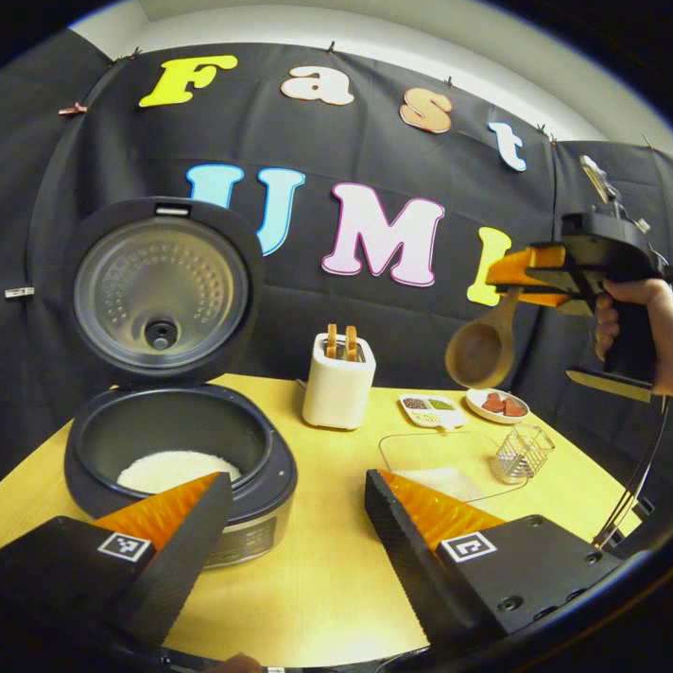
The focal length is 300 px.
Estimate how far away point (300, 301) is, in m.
0.79
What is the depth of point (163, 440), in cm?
36.3
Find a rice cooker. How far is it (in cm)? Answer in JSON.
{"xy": [179, 440], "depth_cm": 37.7}
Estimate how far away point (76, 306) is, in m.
0.27
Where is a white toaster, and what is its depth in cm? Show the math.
Location: (338, 380)
Edges: (307, 377), (370, 386)
Span in pixels = √((370 - 307)² + (386 - 377)²) = 64 px
Actual span ≈ 12.1 cm
Distance from the camera = focal length · actual span / span in pixels = 300 · 12.1 / 64 = 56.7 cm
